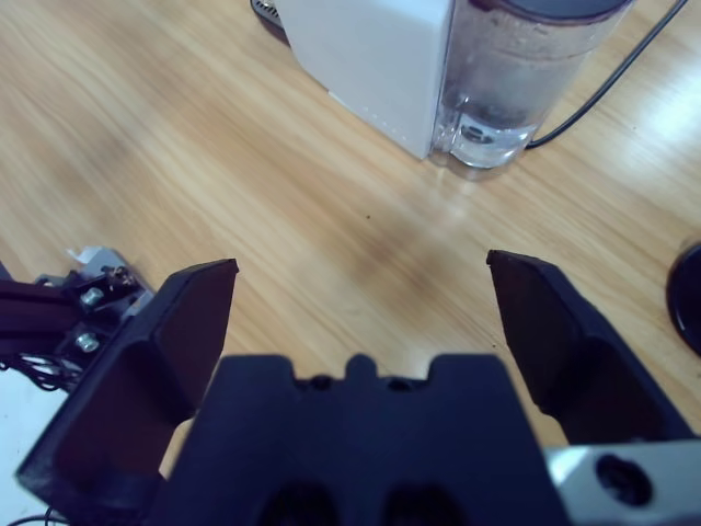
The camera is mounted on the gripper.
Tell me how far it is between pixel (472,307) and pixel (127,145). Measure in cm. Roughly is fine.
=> Looks like 40 centimeters.
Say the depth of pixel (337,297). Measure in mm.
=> It's roughly 300 millimeters from the lens.
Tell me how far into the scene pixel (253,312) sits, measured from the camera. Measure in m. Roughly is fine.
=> It's roughly 0.31 meters from the lens.
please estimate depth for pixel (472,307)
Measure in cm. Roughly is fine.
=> Its depth is about 28 centimeters.
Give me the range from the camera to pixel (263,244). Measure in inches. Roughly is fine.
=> Looks like 13 inches.
